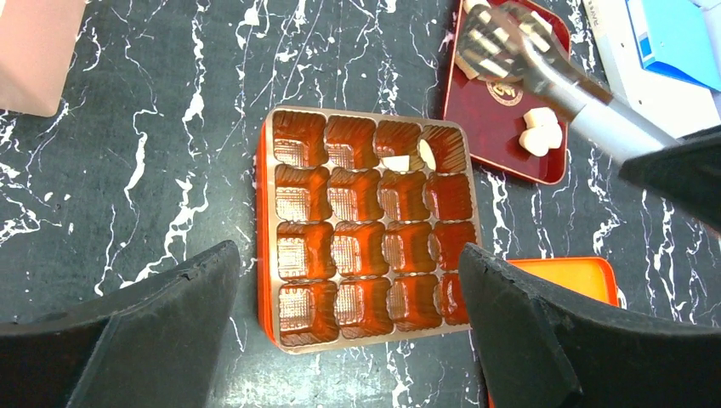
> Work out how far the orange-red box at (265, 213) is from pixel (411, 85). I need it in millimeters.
approx. 230 mm
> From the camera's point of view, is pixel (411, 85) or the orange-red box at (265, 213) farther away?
pixel (411, 85)
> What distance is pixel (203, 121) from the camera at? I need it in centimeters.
approx. 31.8 cm
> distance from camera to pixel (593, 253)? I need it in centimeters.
approx. 44.3 cm
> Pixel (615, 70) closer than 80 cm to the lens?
yes
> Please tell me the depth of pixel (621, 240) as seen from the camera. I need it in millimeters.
approx. 464 mm
